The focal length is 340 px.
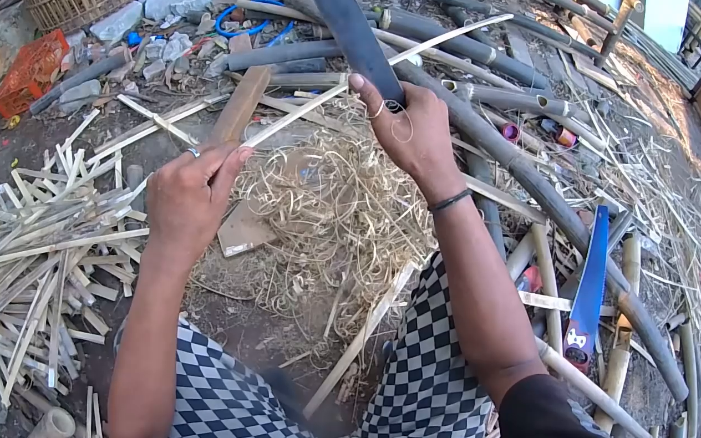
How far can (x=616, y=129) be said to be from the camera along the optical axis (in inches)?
45.66

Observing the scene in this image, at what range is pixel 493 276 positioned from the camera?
34.1 centimetres

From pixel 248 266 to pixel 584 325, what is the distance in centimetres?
89.8

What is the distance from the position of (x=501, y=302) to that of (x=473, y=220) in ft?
0.307

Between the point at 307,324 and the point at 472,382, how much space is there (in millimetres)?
406

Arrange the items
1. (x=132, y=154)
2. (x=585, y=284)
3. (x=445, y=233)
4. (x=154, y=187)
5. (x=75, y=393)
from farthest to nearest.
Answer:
(x=132, y=154), (x=585, y=284), (x=75, y=393), (x=445, y=233), (x=154, y=187)

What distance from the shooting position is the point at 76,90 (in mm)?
908

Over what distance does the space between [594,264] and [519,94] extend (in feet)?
1.907

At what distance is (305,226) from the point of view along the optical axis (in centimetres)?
75.2

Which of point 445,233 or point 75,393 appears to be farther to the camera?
point 75,393

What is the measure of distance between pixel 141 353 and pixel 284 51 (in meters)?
1.028

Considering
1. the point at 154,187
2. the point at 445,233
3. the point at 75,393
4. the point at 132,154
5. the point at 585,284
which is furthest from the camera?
the point at 132,154

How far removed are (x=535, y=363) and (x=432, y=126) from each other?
29.6 cm

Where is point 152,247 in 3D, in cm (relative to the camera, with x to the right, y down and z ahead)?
(-18.9, 2.5, 28.6)

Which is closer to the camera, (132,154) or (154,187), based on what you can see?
(154,187)

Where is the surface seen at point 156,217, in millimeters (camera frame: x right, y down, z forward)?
(-181, -4, 283)

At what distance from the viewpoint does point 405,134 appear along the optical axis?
327 mm

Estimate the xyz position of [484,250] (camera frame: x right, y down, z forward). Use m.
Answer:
(0.143, 0.031, 0.344)

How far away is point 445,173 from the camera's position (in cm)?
33.4

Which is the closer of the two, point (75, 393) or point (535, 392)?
point (535, 392)

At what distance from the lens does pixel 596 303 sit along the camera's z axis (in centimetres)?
73.7

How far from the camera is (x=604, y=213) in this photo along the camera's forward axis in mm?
742

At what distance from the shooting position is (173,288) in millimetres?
286
